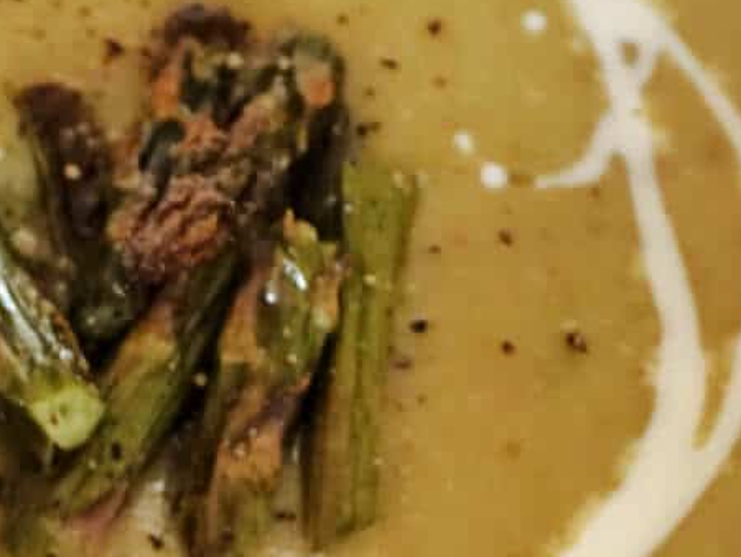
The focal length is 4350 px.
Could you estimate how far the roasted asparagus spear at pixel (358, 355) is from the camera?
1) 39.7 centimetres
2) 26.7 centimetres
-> 1) 39.7 centimetres
